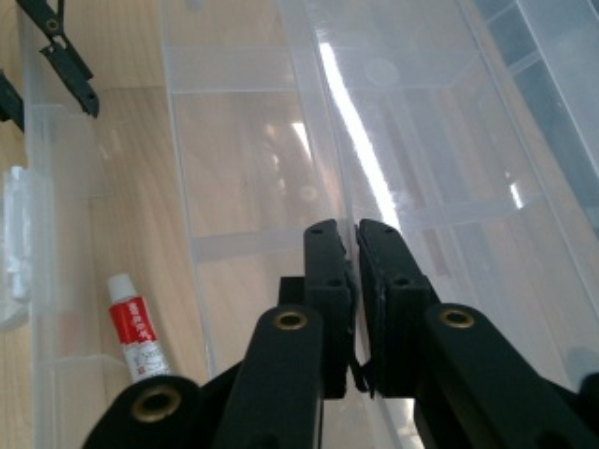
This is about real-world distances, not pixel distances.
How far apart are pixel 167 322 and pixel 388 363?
22.2 cm

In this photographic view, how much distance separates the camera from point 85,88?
0.751 ft

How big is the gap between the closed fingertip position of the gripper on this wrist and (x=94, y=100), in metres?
0.20

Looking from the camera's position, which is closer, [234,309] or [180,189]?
[234,309]

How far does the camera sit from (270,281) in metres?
0.29

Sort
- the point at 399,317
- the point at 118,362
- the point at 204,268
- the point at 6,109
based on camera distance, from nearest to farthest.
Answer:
the point at 399,317
the point at 6,109
the point at 118,362
the point at 204,268

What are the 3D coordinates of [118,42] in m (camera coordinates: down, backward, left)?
(-0.153, -0.345, 0.151)

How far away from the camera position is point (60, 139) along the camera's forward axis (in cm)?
22.2

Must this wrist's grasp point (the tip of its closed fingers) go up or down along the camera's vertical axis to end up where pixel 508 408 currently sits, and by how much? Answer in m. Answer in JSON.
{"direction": "down", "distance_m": 0.017}

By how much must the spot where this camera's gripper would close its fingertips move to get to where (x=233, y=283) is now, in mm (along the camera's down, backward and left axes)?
(35, -174, 59)

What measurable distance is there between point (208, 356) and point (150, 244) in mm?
89

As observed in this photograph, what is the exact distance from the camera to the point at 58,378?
0.17 metres

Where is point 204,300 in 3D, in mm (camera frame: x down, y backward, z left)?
(51, -278, 64)

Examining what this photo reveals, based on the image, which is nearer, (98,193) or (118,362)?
(118,362)

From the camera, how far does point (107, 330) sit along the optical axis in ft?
0.86

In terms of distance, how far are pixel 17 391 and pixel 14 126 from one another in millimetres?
183

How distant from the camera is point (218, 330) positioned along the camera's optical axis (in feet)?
0.90

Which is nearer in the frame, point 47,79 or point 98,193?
point 47,79

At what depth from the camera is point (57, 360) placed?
17.6cm

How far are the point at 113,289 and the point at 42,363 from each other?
9.5 cm

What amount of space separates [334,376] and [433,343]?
22 millimetres

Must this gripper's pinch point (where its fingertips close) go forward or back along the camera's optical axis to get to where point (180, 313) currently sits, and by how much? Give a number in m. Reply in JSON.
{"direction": "forward", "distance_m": 0.164}

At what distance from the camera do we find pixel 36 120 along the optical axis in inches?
7.96

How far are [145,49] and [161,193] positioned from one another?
5.35 inches

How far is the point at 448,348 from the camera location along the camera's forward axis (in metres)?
0.06

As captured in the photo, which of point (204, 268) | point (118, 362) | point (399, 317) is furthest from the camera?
point (204, 268)

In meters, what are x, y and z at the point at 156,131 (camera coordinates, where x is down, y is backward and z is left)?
(-0.073, -0.322, 0.112)
